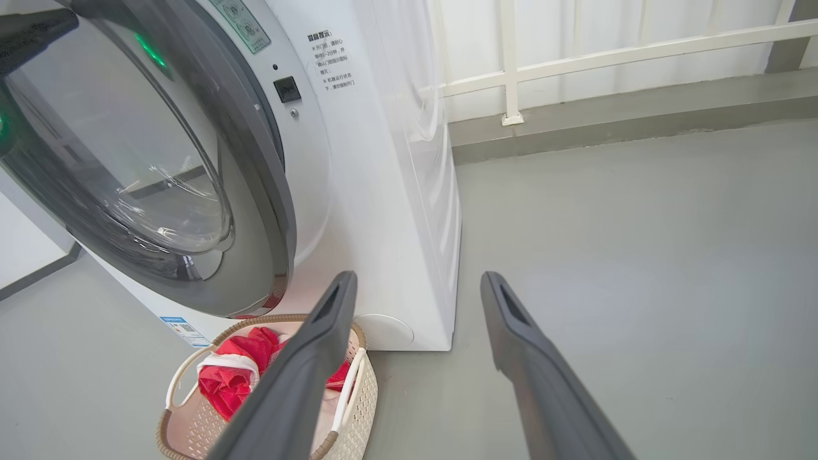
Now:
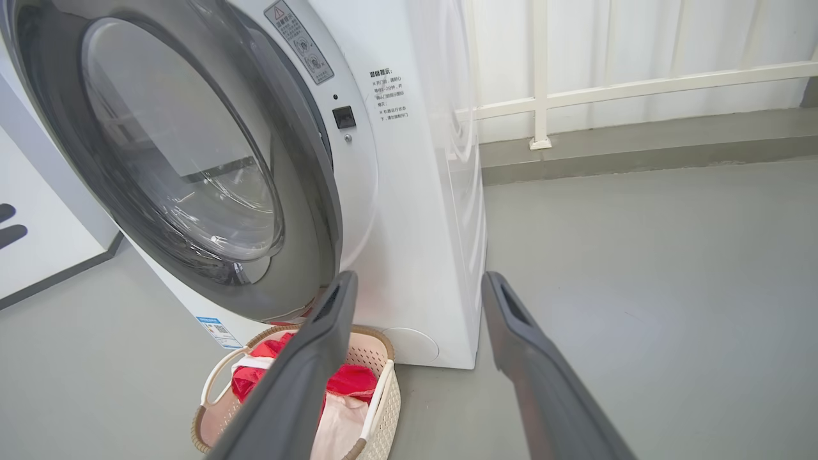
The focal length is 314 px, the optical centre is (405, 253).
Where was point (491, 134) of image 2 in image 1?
[462, 112]
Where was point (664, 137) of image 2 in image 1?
[634, 108]
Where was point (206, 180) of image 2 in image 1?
[151, 168]
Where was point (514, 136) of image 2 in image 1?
[485, 113]
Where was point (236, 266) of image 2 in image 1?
[186, 259]
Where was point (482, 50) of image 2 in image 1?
[449, 23]
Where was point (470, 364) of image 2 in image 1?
[446, 345]
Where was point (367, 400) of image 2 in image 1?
[339, 390]
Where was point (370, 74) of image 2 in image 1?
[309, 38]
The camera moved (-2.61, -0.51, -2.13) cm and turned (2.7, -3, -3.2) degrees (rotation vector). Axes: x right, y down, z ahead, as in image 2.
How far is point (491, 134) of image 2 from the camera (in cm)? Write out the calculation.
In image 1: (462, 112)
Lens distortion: small
Without the rotation = (462, 112) rotated by (-2.7, 3, 3.2) degrees = (485, 132)
Shift in x = 485 − 491 = -6 px, too small to triangulate
Depth by eye ≈ 135.6 cm
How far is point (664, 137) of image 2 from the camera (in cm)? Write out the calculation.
In image 1: (634, 108)
Lens distortion: too large to triangulate
Depth by eye ≈ 105.9 cm
